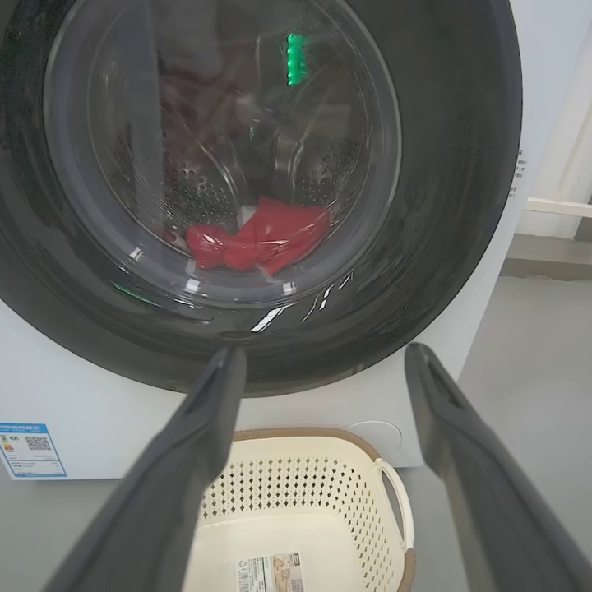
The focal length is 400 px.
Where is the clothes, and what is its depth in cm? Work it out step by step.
Position in the image: (262, 239)
Edges: (252, 215), (276, 271)
Size in the image = sqrt((276 - 252)**2 + (271 - 215)**2) = 61 px
True size ~ 7.3 cm
Distance from the camera = focal length * true size / size in the image = 400 * 7.3 / 61 = 47.9 cm
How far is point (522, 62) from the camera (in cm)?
34.6
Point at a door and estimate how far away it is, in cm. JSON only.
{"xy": [460, 164], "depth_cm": 38.5}
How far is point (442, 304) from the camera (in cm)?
42.9
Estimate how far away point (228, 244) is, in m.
0.470
